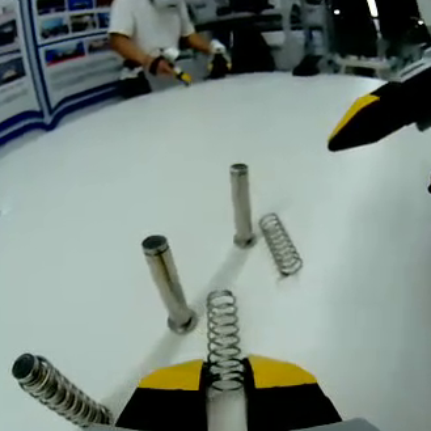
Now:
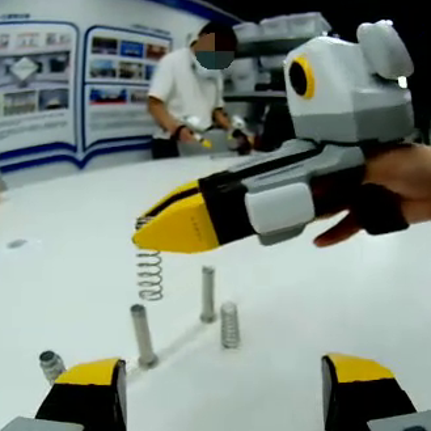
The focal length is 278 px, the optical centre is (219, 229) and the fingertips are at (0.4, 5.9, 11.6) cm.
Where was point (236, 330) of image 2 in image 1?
[292, 248]
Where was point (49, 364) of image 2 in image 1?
[28, 380]
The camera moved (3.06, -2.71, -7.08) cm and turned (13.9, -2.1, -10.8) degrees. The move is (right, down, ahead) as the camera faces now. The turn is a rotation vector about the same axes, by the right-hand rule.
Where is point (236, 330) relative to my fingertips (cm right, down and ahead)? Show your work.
Same point in image 1: (292, 248)
Lens distortion: small
With the camera's turn undone = (292, 248) rotated by (-13.9, 2.1, 10.8) degrees = (295, 334)
Parallax in x = 295 - 236 = 59 px
Pixels from centre = 295 - 219 = 76 px
Depth = (focal length * move right - pixels from centre * move ahead) / parallax = (278 * 3.06 - 76 * (-7.08)) / 59 = (850.68 - (-538.08)) / 59 = 1388.76 / 59 = 23.5 cm
Right of the camera ≈ 1.6 cm
Down from the camera ≈ 9.0 cm
Offset = (right, down, depth) - fingertips = (1.6, 9.0, 23.5) - (0.4, 5.9, 11.6) = (1.2, 3.1, 11.9) cm
Between the fingers? no
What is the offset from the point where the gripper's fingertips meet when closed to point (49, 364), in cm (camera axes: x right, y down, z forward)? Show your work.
Same point in image 1: (28, 380)
Lens distortion: large, but it has little effect on this depth
With the camera's turn undone = (28, 380) rotated by (-13.9, 2.1, 10.8) degrees = (-22, 429)
Parallax in x = -22 - 49 = -71 px
Pixels from centre = -22 - 219 = -241 px
Depth = (focal length * move right - pixels from centre * move ahead) / parallax = (278 * 3.06 - (-241) * (-7.08)) / (-71) = (850.68 - 1706.28) / (-71) = -855.6 / (-71) = 12.1 cm
Right of the camera ≈ -9.5 cm
Down from the camera ≈ 7.6 cm
Offset = (right, down, depth) - fingertips = (-9.5, 7.6, 12.1) - (0.4, 5.9, 11.6) = (-9.9, 1.7, 0.5) cm
Between the fingers? no
